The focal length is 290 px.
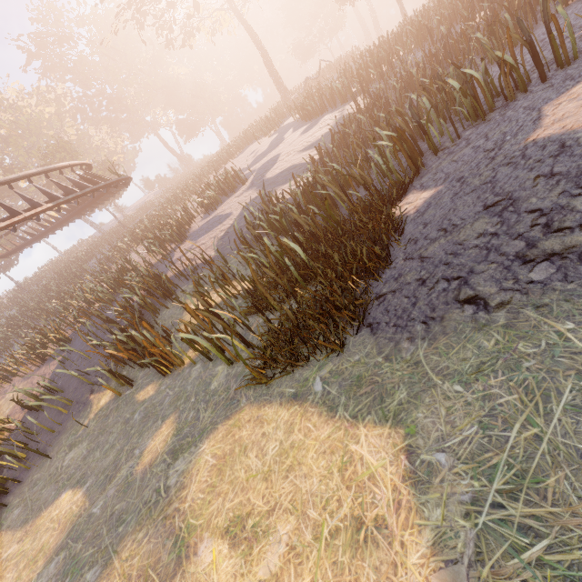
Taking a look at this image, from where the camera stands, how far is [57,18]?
49.7 metres

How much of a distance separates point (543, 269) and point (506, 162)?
2.55 meters

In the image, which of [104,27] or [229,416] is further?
[104,27]

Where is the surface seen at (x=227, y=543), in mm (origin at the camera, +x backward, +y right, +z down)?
(-2469, -536, 2141)

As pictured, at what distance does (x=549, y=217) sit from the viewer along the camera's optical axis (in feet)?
9.32

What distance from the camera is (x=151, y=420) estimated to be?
5.57 metres

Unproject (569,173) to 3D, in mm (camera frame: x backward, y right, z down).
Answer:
(-3125, 2993, -1265)

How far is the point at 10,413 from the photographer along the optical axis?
37.0 ft

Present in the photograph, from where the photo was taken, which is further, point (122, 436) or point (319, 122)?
point (319, 122)

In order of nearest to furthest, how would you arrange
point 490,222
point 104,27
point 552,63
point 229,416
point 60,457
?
point 490,222 < point 229,416 < point 552,63 < point 60,457 < point 104,27

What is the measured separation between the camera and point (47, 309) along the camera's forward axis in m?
22.7

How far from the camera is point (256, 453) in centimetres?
305

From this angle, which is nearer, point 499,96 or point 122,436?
point 122,436

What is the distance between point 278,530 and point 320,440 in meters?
0.73

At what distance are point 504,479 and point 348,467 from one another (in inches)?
40.7

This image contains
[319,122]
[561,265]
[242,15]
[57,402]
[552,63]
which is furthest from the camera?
[242,15]

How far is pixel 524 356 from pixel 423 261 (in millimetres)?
1833

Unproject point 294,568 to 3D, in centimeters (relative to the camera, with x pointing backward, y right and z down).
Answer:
(-198, 2, 189)

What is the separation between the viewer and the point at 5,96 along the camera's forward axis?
132ft

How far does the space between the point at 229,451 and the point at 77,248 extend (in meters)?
64.4

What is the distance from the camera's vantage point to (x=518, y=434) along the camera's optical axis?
1.73 metres

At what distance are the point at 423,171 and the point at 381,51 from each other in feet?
47.3

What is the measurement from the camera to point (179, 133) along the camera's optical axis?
189 feet
